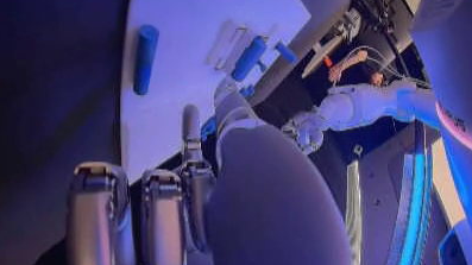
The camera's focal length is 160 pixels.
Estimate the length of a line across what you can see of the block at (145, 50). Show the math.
Actual size ≈ 5.1 cm
Edges: (142, 95), (148, 26)
Size in pixels = √((148 − 142)² + (95 − 26)²) = 69 px
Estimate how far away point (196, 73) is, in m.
0.19
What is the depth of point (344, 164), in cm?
262.5
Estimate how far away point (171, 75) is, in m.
0.16
